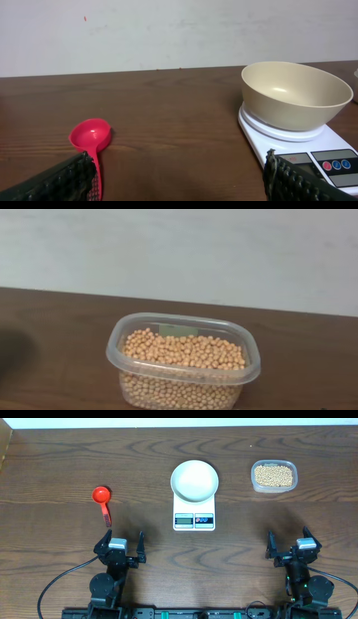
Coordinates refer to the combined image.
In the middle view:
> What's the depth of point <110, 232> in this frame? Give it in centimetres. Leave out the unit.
57.1
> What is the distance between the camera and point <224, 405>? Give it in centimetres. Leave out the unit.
33.2
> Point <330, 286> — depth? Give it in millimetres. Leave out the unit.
621
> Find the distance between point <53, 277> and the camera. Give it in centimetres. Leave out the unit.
60.1
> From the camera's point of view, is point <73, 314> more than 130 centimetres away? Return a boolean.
false
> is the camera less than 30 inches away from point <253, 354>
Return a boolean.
true
